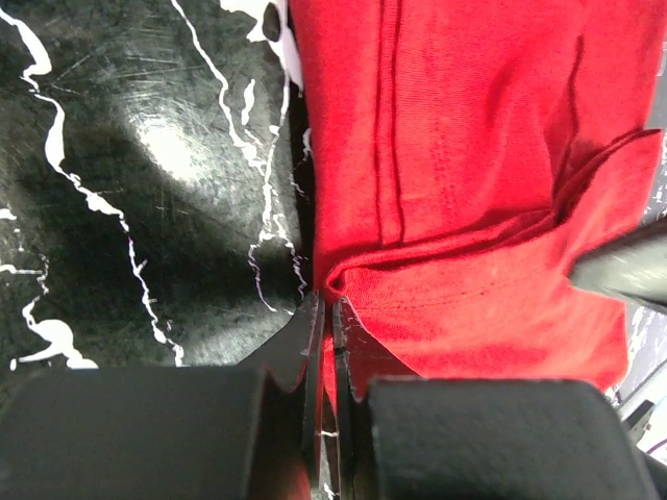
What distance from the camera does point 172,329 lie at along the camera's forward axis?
0.423 feet

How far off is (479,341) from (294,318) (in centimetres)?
11.9

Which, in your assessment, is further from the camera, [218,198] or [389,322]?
[389,322]

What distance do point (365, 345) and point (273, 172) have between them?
0.06 metres

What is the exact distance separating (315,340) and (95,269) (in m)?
0.06

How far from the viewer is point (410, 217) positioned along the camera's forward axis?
15.1 cm

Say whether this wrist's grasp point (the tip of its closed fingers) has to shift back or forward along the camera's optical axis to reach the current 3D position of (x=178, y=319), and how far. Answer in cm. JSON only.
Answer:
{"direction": "back", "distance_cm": 2.0}

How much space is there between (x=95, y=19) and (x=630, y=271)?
198 millimetres

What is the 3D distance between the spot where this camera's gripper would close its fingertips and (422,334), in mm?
48

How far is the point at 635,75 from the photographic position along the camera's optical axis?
8.76 inches

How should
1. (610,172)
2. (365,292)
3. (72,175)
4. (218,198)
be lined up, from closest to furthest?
(72,175), (218,198), (365,292), (610,172)

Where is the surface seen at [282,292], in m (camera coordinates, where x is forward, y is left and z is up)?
(0.148, 0.019, -0.014)

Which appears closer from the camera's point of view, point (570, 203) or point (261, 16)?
point (261, 16)

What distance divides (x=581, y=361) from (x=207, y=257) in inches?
10.93

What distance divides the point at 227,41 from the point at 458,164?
3.64 inches

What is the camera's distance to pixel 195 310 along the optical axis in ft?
0.43

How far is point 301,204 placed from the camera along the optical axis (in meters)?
0.14

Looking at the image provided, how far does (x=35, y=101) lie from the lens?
0.302 ft

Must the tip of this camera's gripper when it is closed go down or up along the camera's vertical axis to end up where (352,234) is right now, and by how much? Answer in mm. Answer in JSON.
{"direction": "up", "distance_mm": 26}

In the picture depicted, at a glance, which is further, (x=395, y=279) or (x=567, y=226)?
(x=567, y=226)

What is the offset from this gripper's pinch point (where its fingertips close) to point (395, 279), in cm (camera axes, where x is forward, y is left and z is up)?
(0.3, -2.4, 1.0)

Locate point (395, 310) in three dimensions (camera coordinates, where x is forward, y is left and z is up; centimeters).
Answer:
(15.9, -2.4, -2.2)

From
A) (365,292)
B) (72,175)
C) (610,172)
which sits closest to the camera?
(72,175)

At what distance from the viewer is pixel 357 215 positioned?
142 millimetres

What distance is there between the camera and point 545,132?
19.2cm

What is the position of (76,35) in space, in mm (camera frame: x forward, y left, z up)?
(92, 59, 50)

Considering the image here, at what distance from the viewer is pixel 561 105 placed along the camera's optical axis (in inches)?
7.62
